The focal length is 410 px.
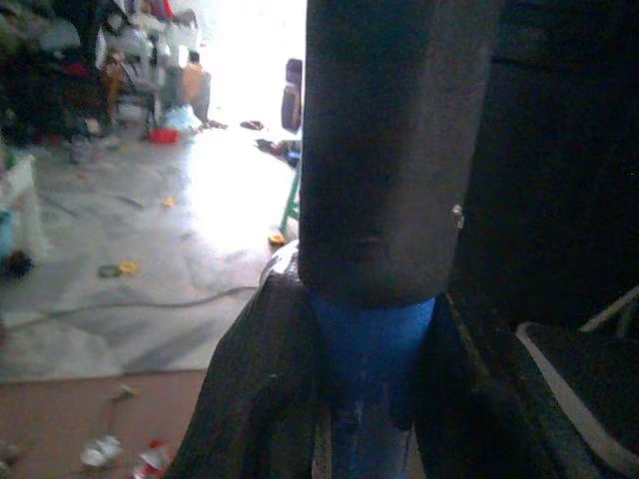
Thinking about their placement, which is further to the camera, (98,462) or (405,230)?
(98,462)

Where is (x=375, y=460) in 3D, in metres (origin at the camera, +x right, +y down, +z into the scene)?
(0.011, 0.046, 0.081)

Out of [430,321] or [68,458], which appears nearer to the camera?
[430,321]

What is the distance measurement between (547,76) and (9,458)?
1.45 meters

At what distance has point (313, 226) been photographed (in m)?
0.06

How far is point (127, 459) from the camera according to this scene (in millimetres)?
885

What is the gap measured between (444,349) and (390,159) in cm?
3.3

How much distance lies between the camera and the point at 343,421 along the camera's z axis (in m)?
0.08

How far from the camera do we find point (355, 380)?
0.07 metres

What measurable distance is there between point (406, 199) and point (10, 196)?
4.747 ft

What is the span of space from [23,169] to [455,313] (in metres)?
1.54

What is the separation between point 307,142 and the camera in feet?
0.20

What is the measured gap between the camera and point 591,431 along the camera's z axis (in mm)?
733

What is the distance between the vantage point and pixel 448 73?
54 mm

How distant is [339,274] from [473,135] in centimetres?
2.9

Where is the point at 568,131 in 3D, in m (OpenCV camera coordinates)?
(0.582, -0.246, 0.948)

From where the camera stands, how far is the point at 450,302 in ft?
0.23

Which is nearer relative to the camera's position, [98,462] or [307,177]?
[307,177]

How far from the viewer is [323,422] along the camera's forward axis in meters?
0.08

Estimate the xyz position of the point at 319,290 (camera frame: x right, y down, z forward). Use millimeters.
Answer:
(-1, 9, 66)
